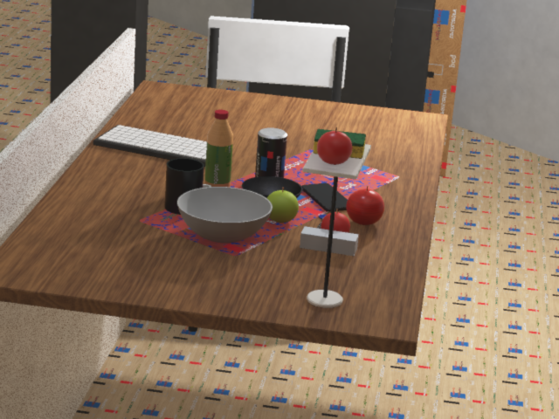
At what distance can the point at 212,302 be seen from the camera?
2.61m

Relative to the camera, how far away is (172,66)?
6.66 meters

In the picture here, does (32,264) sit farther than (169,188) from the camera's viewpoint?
No

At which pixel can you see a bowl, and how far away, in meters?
(224, 210), 2.969 meters

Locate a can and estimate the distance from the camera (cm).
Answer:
(271, 153), 314.4 cm

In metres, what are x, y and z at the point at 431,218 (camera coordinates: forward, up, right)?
(3.075, -0.020, 0.333)

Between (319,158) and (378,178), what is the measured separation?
77.2 cm

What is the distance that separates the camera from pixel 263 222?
284.9 centimetres

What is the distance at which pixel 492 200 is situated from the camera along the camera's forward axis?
5331 mm

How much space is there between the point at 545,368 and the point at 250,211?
1.49m

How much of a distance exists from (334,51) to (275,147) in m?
1.16

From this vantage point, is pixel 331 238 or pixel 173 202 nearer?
pixel 331 238

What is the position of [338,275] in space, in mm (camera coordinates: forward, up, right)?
(2765, -129, 116)

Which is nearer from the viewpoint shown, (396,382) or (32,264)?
(32,264)

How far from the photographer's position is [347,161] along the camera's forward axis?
2524mm

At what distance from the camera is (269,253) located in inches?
111.78

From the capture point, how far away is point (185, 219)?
9.334ft

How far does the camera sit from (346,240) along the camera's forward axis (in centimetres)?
284.8

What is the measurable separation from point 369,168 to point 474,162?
2.44 metres
